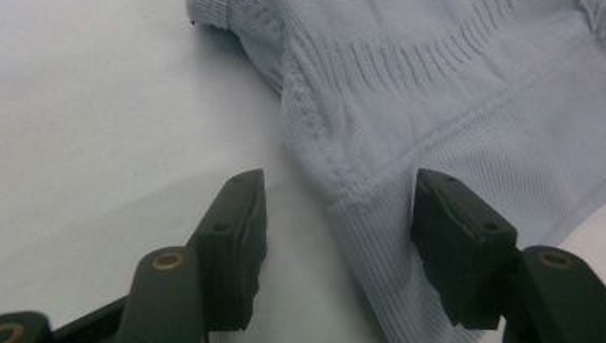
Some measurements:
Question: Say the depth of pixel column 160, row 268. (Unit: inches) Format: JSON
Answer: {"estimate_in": 2.4}

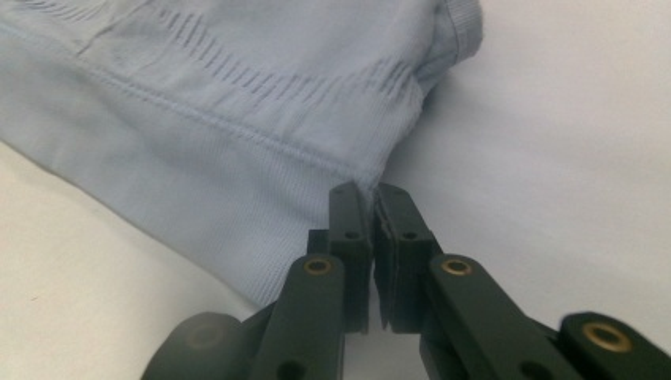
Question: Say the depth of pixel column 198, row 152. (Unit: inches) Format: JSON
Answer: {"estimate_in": 5.3}

